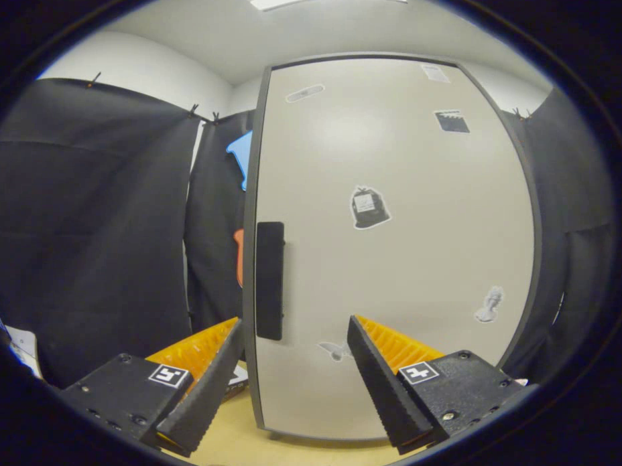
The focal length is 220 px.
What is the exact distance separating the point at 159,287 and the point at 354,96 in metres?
0.96

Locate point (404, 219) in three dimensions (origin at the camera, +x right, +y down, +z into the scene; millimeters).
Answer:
(100, -16, 213)

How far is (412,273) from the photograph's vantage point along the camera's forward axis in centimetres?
20.6

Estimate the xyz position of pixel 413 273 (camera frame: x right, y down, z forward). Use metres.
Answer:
(0.110, 0.048, 0.206)

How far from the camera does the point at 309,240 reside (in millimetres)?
238

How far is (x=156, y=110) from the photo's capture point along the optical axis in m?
0.79

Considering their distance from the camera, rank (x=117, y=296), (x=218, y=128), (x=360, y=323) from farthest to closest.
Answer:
1. (x=218, y=128)
2. (x=117, y=296)
3. (x=360, y=323)

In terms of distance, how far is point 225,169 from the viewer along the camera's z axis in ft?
3.05

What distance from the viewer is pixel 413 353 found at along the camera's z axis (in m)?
0.09

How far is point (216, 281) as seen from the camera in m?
0.84

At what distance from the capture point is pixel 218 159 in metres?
0.94

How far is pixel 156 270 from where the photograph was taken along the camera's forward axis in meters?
0.70

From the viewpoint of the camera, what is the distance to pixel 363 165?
0.23 metres

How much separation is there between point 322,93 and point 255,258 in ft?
0.90

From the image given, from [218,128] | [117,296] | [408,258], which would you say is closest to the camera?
[408,258]

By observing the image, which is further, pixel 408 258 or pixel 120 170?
pixel 120 170

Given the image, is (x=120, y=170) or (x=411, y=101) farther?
(x=120, y=170)

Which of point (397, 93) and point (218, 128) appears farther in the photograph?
point (218, 128)

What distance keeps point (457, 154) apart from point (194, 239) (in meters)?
1.00

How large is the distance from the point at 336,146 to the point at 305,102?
0.10 m

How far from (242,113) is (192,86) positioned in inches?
40.33

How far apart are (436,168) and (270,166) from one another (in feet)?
0.66

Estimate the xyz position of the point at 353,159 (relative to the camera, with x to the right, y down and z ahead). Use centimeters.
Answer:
(5.1, -9.7, 23.2)
